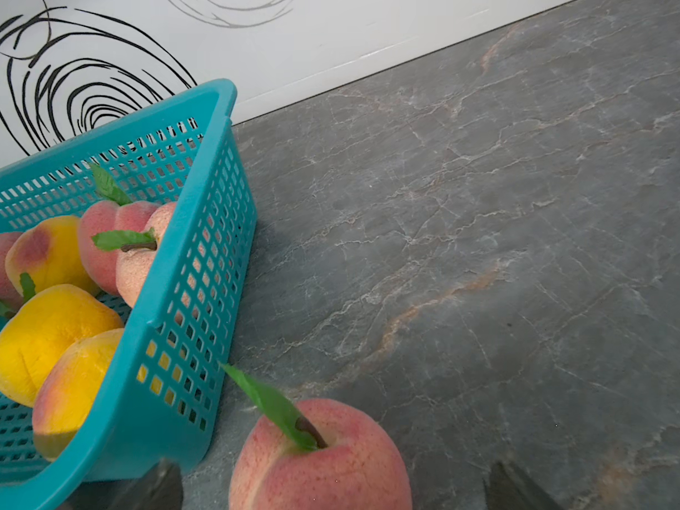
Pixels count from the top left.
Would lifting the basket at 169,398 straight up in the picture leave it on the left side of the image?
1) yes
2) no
1
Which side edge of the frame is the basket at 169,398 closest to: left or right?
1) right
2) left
2
